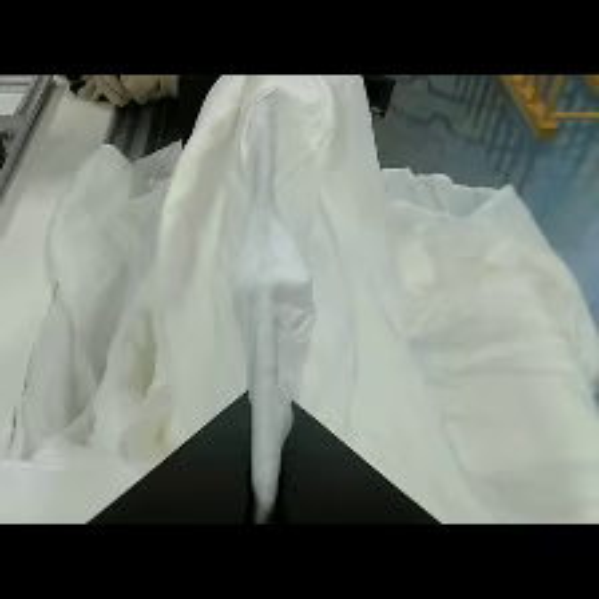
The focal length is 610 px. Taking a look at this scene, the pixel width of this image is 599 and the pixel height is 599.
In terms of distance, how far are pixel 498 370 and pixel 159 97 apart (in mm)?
525

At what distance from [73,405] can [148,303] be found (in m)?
0.088

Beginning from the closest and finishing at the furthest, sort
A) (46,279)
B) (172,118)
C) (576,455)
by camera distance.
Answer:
(576,455), (46,279), (172,118)

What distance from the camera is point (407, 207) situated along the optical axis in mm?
590

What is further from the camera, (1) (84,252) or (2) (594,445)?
(1) (84,252)

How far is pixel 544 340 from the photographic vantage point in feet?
1.403

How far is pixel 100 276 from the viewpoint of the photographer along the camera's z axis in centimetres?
50.3

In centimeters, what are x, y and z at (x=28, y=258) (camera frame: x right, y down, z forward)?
(-19.9, -6.4, 52.9)

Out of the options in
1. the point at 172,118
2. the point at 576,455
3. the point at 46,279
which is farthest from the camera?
the point at 172,118

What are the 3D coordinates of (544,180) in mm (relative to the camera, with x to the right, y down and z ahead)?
(302, -161, 654)

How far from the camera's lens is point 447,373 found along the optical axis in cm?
42.2

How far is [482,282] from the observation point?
47.4 centimetres

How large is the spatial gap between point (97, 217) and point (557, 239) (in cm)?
43.2

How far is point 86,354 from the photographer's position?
1.498ft

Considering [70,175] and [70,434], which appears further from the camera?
[70,175]

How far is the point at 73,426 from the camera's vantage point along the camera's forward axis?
0.401 metres

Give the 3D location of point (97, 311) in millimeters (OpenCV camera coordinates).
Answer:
(-127, -16, 481)

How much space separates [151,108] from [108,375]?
0.439m

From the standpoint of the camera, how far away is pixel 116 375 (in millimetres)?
402

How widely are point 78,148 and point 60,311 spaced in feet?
0.804

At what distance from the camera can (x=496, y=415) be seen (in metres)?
0.399

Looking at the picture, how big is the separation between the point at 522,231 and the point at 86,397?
1.356 ft
